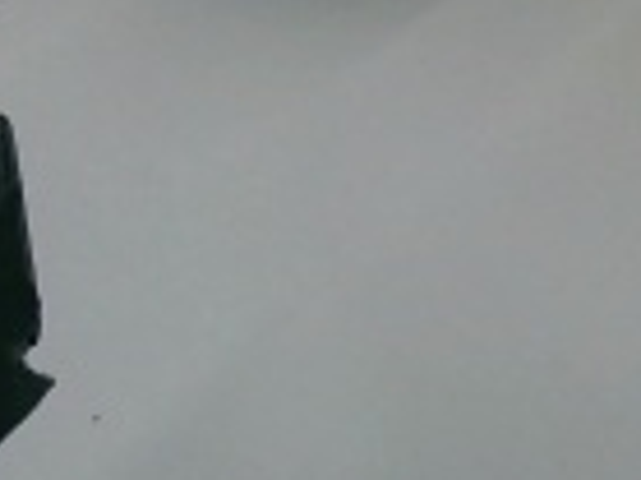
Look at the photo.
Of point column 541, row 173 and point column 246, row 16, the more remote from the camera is point column 246, row 16.
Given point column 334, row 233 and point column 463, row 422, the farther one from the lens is point column 334, row 233.
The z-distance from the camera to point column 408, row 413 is 0.17 m.
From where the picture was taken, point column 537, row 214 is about 0.20 m away.
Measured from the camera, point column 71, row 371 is 0.19 m away.
